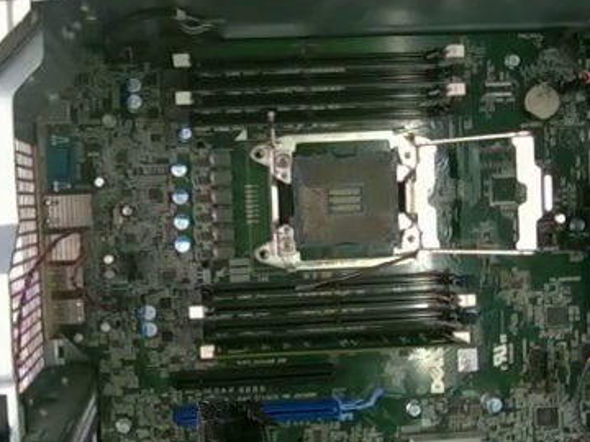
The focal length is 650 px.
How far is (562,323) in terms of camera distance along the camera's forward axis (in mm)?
393

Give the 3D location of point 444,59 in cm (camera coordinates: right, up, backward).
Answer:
(8.0, 8.7, -36.3)

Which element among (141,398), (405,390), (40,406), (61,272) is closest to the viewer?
(40,406)

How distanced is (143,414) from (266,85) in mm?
196

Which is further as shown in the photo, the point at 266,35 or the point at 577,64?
the point at 577,64

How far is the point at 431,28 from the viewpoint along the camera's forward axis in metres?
0.367

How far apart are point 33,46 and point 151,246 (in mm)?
158

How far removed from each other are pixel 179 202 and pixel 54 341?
9.8 centimetres

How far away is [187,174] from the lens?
35.1cm

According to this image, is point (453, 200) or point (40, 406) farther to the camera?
point (453, 200)

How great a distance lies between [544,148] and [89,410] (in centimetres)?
28.8

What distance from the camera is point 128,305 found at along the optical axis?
0.348m

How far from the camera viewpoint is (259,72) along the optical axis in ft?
1.166

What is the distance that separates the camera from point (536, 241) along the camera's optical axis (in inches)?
13.28

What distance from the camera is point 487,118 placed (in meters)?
0.381

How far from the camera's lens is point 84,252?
1.115 feet

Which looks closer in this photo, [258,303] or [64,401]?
[64,401]

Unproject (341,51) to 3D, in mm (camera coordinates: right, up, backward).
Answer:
(25, 94, -363)

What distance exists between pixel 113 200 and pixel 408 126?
0.553 feet

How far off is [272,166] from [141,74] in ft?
0.288

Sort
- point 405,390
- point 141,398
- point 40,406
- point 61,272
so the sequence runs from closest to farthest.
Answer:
point 40,406
point 61,272
point 141,398
point 405,390

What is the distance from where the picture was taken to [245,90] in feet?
1.163

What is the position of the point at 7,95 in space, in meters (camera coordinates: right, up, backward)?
(-0.098, 0.043, -0.209)
